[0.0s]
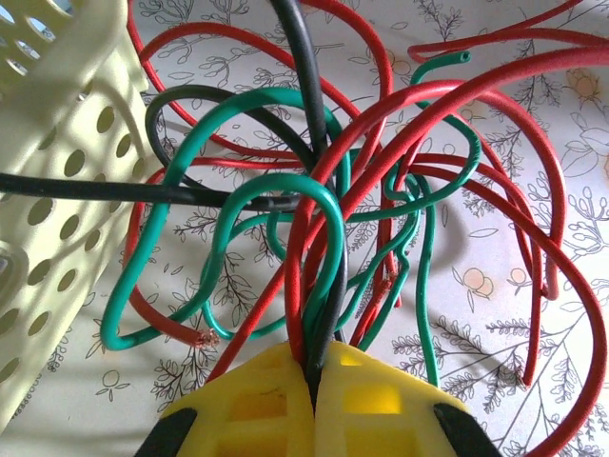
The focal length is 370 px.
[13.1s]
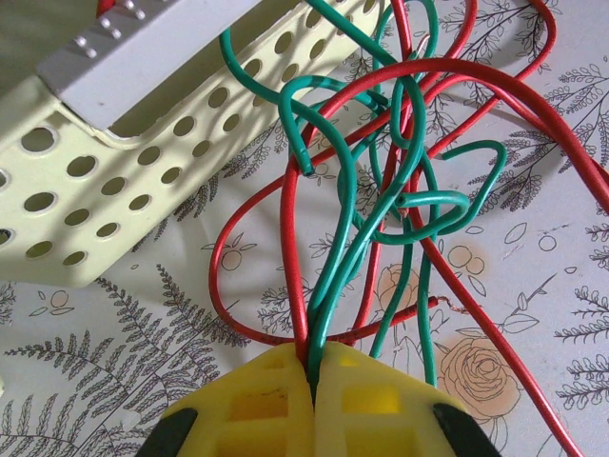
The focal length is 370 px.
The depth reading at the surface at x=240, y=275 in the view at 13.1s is 15 cm.
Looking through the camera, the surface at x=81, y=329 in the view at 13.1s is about 15 cm away.
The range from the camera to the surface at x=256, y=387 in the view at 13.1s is 7 cm.
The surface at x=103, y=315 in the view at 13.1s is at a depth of 15 cm.
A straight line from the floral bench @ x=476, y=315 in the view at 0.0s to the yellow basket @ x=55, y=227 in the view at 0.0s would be 15 cm long.
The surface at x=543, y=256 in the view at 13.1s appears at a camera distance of 13 cm.
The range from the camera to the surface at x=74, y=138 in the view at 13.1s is 9 cm.
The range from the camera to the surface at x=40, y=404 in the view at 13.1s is 14 cm.
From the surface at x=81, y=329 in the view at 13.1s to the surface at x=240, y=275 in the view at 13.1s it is 7 cm.
